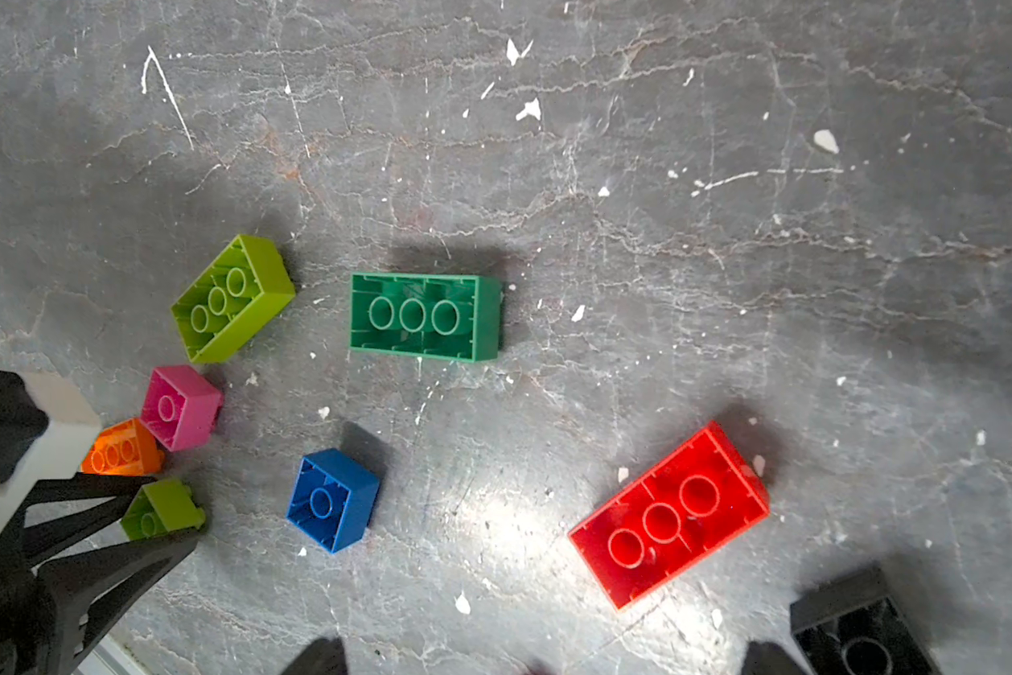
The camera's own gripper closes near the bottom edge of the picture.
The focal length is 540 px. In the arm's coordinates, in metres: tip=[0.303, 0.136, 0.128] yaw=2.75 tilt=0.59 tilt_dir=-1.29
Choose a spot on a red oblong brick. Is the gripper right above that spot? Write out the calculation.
Red oblong brick: pixel (668, 516)
Where the gripper would land: (669, 507)
Error right in the image ≈ 0.000 m
Error up in the image ≈ -0.003 m
Image right, in the arm's axes = (cos(yaw), sin(yaw)) = (cos(2.75), sin(2.75)) = (-0.924, 0.382)
Image up, in the arm's axes = (-sin(yaw), cos(yaw)) = (-0.382, -0.924)
Move = error right * image right + error up * image up = 0.000 * (-0.924, 0.382) + (-0.003) * (-0.382, -0.924) = (0.001, 0.003) m
Goal = tip + move = (0.303, 0.136) + (0.001, 0.003) = (0.304, 0.139) m
Distance to move = sqrt(0.001^2 + 0.003^2) = 0.003 m
Lined up (within 0.02 m)? 0.003 < 0.02, so yes
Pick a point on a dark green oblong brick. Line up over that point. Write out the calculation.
Dark green oblong brick: pixel (426, 314)
Where the gripper would land: (669, 507)
Error right in the image ≈ -0.099 m
Error up in the image ≈ 0.065 m
Image right, in the arm's axes = (cos(yaw), sin(yaw)) = (cos(2.75), sin(2.75)) = (-0.924, 0.382)
Image up, in the arm's axes = (-sin(yaw), cos(yaw)) = (-0.382, -0.924)
Move = error right * image right + error up * image up = -0.099 * (-0.924, 0.382) + 0.065 * (-0.382, -0.924) = (0.067, -0.098) m
Goal = tip + move = (0.303, 0.136) + (0.067, -0.098) = (0.370, 0.038) m
Distance to move = sqrt(0.067^2 + (-0.098)^2) = 0.119 m
Lined up to begin with (within 0.02 m)? 0.119 >= 0.02, so no
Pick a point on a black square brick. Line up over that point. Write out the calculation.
Black square brick: pixel (871, 658)
Where the gripper would land: (669, 507)
Error right in the image ≈ 0.064 m
Error up in the image ≈ -0.037 m
Image right, in the arm's axes = (cos(yaw), sin(yaw)) = (cos(2.75), sin(2.75)) = (-0.924, 0.382)
Image up, in the arm's axes = (-sin(yaw), cos(yaw)) = (-0.382, -0.924)
Move = error right * image right + error up * image up = 0.064 * (-0.924, 0.382) + (-0.037) * (-0.382, -0.924) = (-0.045, 0.059) m
Goal = tip + move = (0.303, 0.136) + (-0.045, 0.059) = (0.258, 0.195) m
Distance to move = sqrt((-0.045)^2 + 0.059^2) = 0.074 m
Lined up to begin with (within 0.02 m)? 0.074 >= 0.02, so no
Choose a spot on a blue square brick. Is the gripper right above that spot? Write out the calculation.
Blue square brick: pixel (331, 499)
Where the gripper would land: (669, 507)
Error right in the image ≈ -0.154 m
Error up in the image ≈ -0.014 m
Image right, in the arm's axes = (cos(yaw), sin(yaw)) = (cos(2.75), sin(2.75)) = (-0.924, 0.382)
Image up, in the arm's axes = (-sin(yaw), cos(yaw)) = (-0.382, -0.924)
Move = error right * image right + error up * image up = -0.154 * (-0.924, 0.382) + (-0.014) * (-0.382, -0.924) = (0.148, -0.046) m
Goal = tip + move = (0.303, 0.136) + (0.148, -0.046) = (0.451, 0.090) m
Distance to move = sqrt(0.148^2 + (-0.046)^2) = 0.155 m
Lined up (within 0.02 m)? 0.155 >= 0.02, so no
